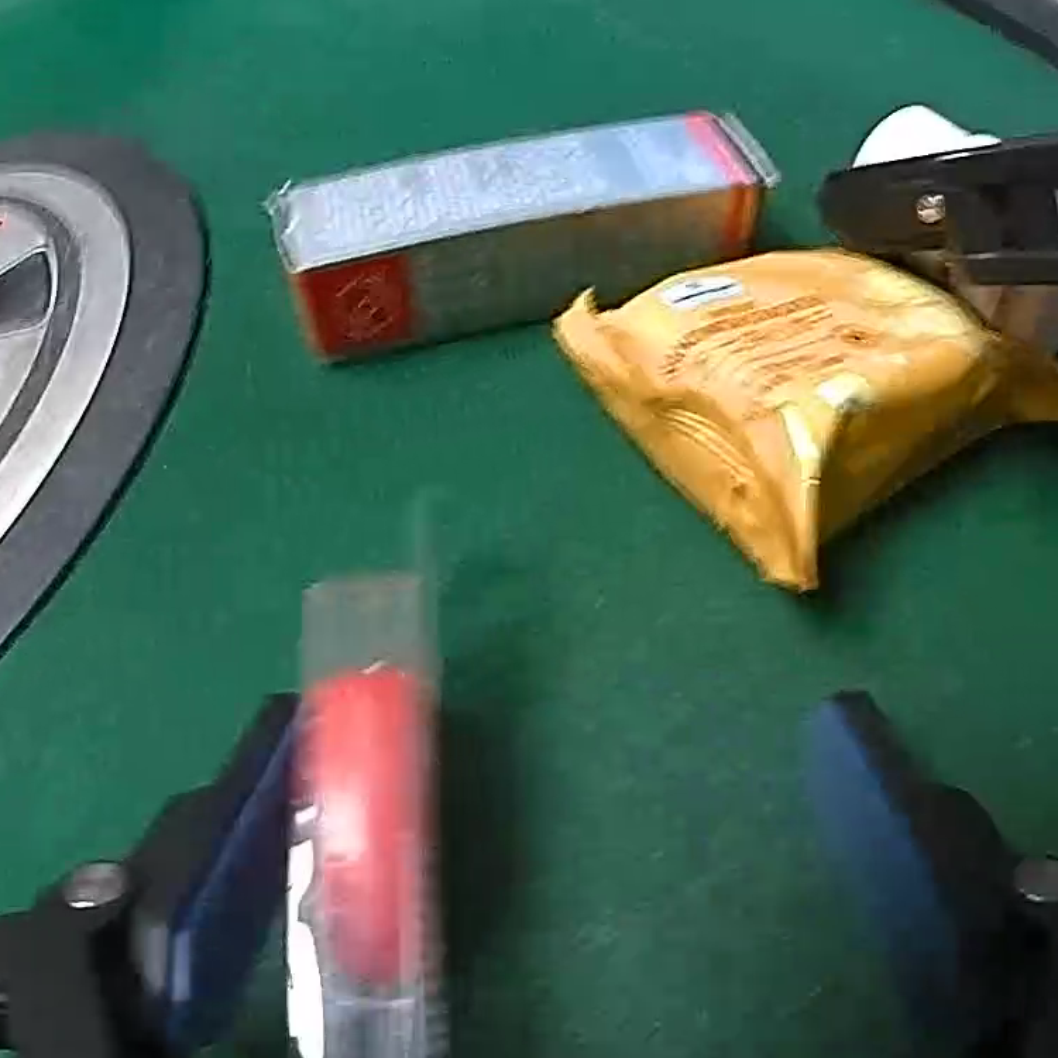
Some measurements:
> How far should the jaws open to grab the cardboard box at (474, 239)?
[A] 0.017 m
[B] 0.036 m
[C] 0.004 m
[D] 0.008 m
B
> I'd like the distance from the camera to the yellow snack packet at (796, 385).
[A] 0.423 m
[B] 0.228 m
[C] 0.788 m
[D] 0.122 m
D
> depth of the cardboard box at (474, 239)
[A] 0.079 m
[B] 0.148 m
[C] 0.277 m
B
